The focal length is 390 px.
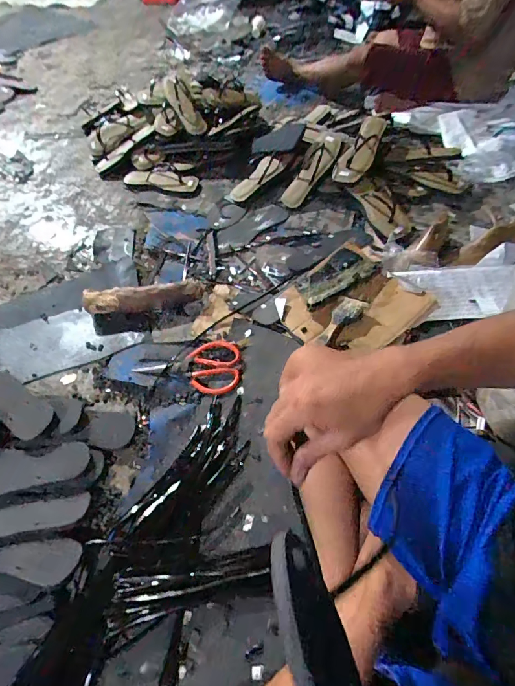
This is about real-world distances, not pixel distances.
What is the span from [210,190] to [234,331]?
55.2cm

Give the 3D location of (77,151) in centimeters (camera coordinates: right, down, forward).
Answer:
(-62.3, -66.2, 132.9)

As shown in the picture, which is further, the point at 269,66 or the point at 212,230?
the point at 269,66

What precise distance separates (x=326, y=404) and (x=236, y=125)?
3.830 ft

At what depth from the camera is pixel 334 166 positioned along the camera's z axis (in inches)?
38.55

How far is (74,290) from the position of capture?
933 mm

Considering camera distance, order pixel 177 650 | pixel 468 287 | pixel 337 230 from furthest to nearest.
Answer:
pixel 337 230, pixel 468 287, pixel 177 650

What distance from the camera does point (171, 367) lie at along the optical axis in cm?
75.1

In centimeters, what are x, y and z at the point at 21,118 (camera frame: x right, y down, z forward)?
(-95.0, -90.4, 153.8)

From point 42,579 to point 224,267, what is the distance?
2.287 feet

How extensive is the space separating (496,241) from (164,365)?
0.746m

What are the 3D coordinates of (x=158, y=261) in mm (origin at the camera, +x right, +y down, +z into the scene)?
(-249, -206, 968)

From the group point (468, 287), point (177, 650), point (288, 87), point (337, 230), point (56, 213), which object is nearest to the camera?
point (177, 650)

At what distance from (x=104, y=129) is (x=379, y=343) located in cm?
114.5

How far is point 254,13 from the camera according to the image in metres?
2.135

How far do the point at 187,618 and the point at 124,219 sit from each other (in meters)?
0.960

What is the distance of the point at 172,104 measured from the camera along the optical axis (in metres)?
1.203

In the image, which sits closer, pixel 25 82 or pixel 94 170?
pixel 94 170

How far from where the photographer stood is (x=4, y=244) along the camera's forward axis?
1.045m

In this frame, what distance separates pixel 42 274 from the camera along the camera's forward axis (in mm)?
969

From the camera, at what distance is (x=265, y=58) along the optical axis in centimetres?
155.6

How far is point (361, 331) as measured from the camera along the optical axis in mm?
661
